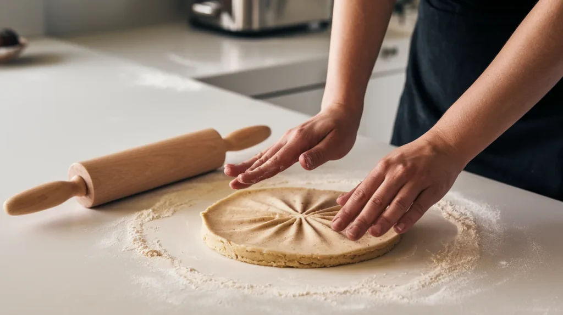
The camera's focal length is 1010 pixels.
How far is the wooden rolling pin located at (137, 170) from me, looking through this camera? 125.9 cm
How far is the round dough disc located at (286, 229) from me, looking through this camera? 117.3 cm
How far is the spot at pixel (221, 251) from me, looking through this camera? 114.0 cm
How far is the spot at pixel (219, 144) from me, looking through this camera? 134.8 cm
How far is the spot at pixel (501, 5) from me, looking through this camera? 148.9 cm
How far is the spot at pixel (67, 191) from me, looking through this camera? 121.1 cm
